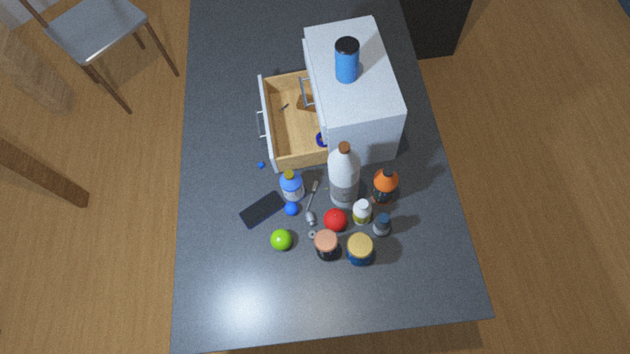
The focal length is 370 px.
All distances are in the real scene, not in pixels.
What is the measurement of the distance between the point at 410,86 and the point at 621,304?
1.381m

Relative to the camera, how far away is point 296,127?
4.214ft

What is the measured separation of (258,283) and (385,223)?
0.412 meters

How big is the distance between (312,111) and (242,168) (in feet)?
1.044

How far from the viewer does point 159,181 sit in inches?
81.11

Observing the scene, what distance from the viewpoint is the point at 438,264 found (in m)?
1.068

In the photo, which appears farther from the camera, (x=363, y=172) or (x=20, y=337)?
(x=20, y=337)

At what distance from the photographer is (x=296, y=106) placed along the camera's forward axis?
1.324m

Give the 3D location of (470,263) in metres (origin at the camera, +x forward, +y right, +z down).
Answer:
(1.063, 0.451, 0.250)

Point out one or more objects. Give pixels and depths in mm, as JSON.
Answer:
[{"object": "can", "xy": [346, 59], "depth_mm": 957}, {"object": "bottle", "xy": [344, 175], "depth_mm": 954}]

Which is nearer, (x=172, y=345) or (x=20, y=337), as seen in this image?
(x=172, y=345)

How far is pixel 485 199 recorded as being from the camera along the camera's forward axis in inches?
74.06

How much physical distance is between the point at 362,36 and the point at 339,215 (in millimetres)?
551

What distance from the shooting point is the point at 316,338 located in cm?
100.6

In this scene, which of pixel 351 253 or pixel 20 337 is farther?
pixel 20 337

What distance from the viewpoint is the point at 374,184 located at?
3.523 ft

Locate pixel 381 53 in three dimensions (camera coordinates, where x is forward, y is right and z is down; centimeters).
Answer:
(108.9, 19.7, -36.6)

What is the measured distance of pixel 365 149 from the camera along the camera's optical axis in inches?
44.59
